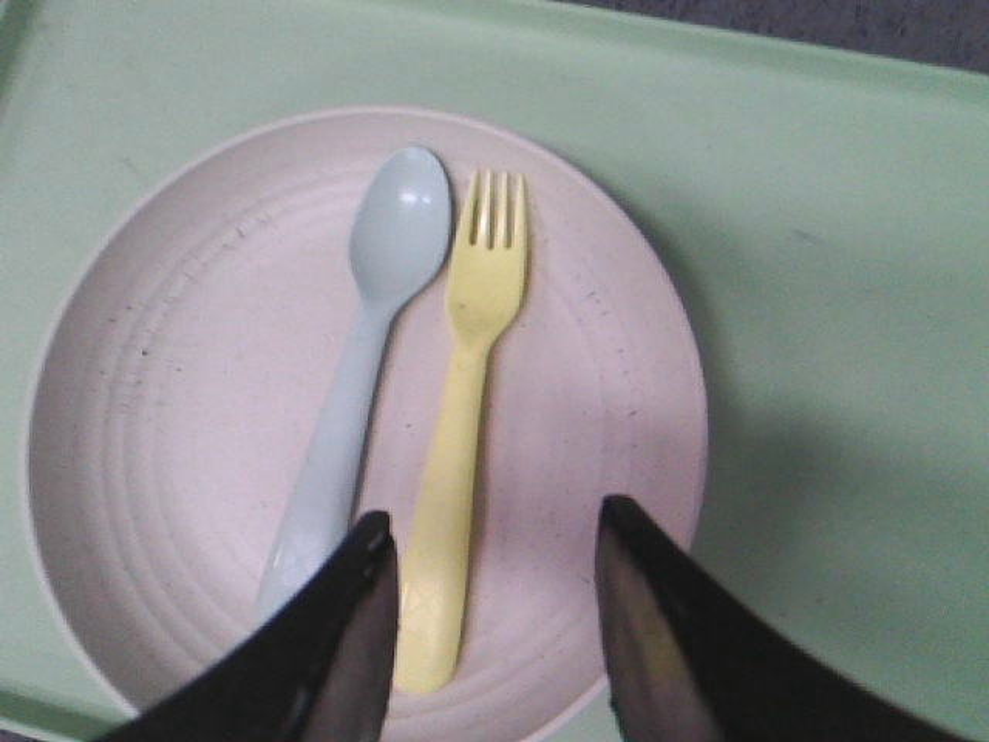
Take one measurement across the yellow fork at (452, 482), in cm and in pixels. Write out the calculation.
Actual size: about 16.1 cm
Edges: (419, 691), (503, 174)
Size in the image = sqrt((503 - 419)^2 + (691 - 174)^2) = 524 px
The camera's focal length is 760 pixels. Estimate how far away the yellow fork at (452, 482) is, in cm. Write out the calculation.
Distance = focal length * actual size / size in the image = 760 * 16.1 / 524 = 23.4 cm
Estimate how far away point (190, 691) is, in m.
0.07
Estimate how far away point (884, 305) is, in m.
0.25
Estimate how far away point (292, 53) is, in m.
0.27
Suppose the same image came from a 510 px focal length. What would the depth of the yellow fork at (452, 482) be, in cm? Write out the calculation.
Distance = focal length * actual size / size in the image = 510 * 16.1 / 524 = 15.7 cm
